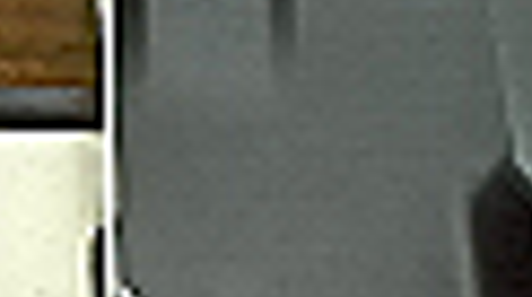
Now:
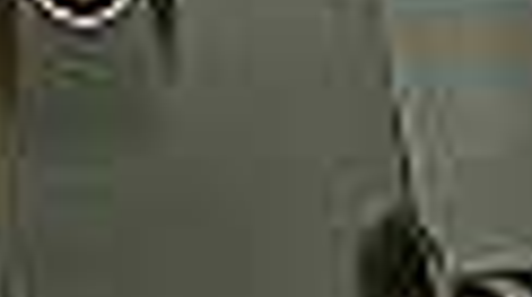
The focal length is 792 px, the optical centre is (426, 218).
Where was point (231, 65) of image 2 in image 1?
[342, 25]
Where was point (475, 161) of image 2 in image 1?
out of view
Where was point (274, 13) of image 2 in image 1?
out of view
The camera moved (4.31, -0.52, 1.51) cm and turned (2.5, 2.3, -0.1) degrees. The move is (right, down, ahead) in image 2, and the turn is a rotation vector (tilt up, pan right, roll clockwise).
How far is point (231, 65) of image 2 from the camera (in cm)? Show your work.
Match in image 1: (342, 25)
Lens distortion: small
Corrected for the turn = (342, 25) rotated by (-2.5, -2.3, 0.1) degrees = (311, 60)
Parallax in x = 311 - 231 = 80 px
Pixels from centre = 311 - 426 = -115 px
Depth = (focal length * move right - pixels from centre * move ahead) / parallax = (792 * 4.31 - (-115) * 1.51) / 80 = (3413.52 - (-173.65)) / 80 = 3587.17 / 80 = 44.8 cm
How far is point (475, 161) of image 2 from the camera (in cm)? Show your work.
Match in image 1: out of view, so can't triangulate
Depth ≈ 51.4 cm
